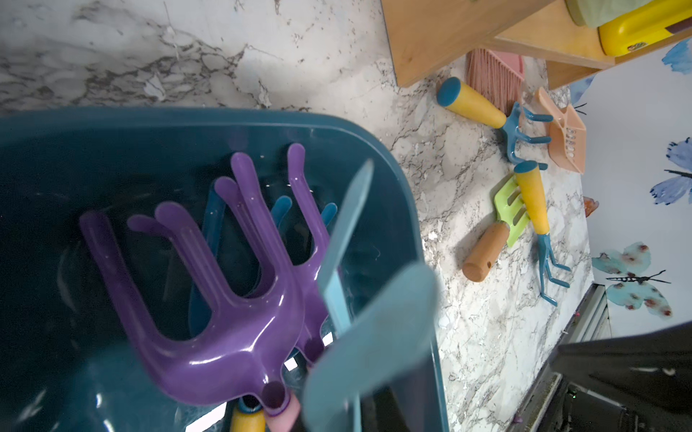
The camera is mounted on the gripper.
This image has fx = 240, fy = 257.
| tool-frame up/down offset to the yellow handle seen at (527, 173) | up: 1 mm |
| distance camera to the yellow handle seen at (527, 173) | 300 mm |
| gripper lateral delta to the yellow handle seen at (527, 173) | right: 221 mm |
